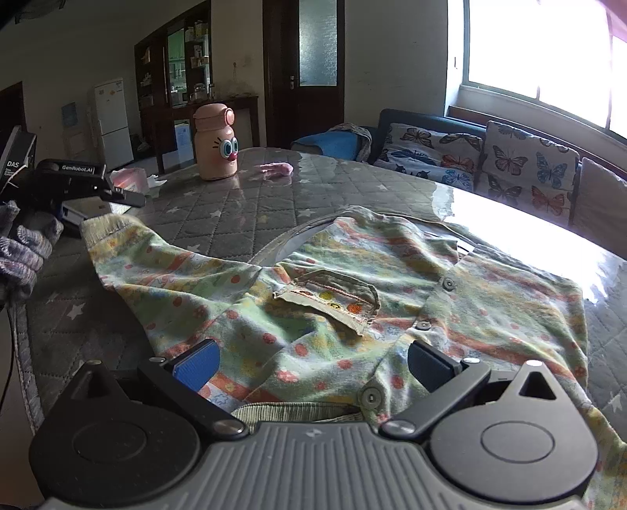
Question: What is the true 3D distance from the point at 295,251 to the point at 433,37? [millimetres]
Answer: 2009 millimetres

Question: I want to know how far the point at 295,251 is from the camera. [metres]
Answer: 0.319 metres

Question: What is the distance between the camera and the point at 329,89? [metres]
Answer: 2.175 metres

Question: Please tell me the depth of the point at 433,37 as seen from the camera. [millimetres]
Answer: 1334 millimetres

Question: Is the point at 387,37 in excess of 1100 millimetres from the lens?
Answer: yes

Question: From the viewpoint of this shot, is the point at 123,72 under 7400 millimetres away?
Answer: yes

